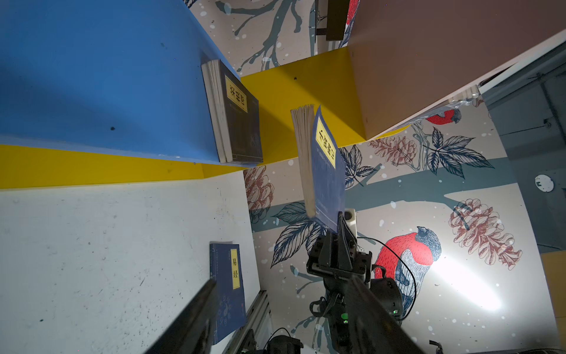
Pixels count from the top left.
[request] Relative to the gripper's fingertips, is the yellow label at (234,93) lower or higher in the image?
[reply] Higher.
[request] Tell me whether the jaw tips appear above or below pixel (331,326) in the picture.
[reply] Above.
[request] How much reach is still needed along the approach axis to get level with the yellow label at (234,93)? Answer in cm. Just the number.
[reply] 27.1
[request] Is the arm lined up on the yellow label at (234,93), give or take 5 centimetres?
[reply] No.
